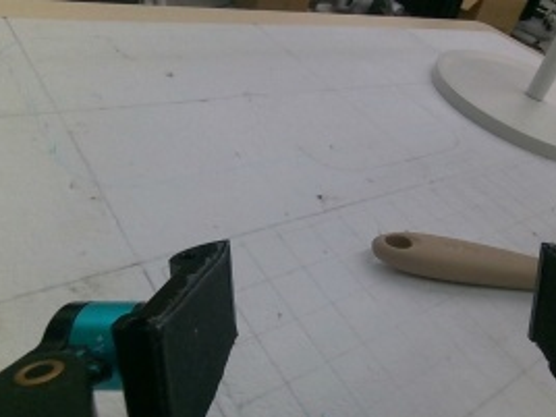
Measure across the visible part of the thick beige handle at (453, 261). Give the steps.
Actual span ≈ 2.2 cm
Opposite edges: (450, 281), (457, 238)
Span in pixels = √((457 − 450)² + (281 − 238)²) = 44 px
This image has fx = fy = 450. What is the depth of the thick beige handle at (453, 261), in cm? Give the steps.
Distance from the camera = focal length × actual span ÷ span in pixels = 450 × 2.2 ÷ 44 = 22.5 cm
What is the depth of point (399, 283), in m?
0.226
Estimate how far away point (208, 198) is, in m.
0.235
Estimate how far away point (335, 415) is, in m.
0.167
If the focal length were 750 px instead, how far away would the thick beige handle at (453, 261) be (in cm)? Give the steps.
Distance from the camera = focal length × actual span ÷ span in pixels = 750 × 2.2 ÷ 44 = 37.5 cm
